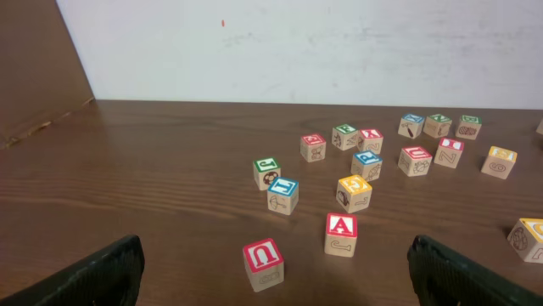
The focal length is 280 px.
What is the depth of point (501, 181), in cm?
37.4
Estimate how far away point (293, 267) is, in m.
0.27
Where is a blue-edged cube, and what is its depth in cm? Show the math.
Position in the image: (283, 192)
Opposite edges: (282, 178), (282, 213)
Size in the image = 213 − 178 = 35 px
True size ≈ 4.3 cm
Distance = focal length × true size ÷ size in the image = 280 × 4.3 ÷ 35 = 34.4 cm
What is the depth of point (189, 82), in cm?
62.3
